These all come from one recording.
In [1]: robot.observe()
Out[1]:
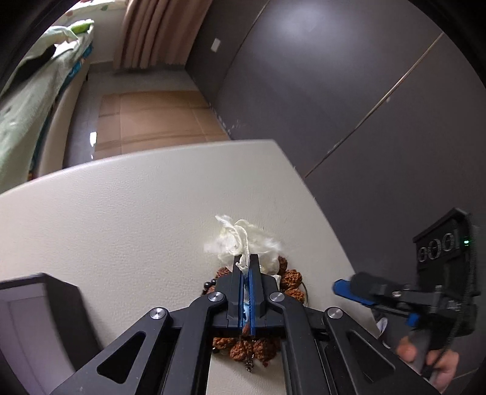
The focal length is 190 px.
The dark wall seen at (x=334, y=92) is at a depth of 45.3 centimeters.
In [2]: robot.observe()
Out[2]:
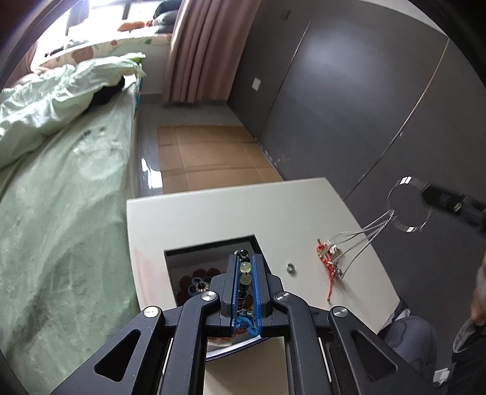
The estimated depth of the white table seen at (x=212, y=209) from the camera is 28.6 centimeters.
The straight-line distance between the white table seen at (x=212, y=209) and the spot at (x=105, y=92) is 56.0 centimeters.
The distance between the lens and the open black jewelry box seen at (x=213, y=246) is 19.5 centimeters.
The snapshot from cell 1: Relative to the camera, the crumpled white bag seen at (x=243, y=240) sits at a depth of 14.9 centimeters.
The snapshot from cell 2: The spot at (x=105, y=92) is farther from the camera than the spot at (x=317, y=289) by 13.5 centimeters.
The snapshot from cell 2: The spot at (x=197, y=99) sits 133.5 centimeters from the camera.
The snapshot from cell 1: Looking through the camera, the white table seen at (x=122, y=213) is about 13.9 centimeters away.
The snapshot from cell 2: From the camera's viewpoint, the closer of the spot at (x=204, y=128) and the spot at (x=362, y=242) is the spot at (x=362, y=242).
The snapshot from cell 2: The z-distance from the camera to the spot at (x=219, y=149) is 110.6 centimeters.
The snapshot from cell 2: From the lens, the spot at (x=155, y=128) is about 107.6 centimeters away.
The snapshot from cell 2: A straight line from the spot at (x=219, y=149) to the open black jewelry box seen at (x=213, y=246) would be 100.9 centimeters long.
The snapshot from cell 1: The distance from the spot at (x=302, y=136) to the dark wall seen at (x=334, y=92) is 20.4 centimeters.
